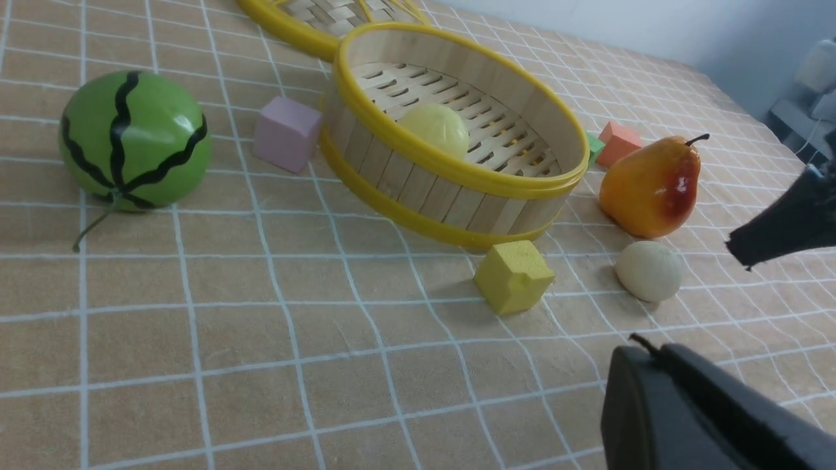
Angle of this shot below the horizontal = 38°
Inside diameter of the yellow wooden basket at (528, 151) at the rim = 21.1 centimeters
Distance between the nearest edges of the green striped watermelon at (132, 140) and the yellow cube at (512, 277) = 18.4 centimeters
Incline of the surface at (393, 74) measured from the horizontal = 5°
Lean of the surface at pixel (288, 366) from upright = 90°
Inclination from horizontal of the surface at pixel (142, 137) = 49°
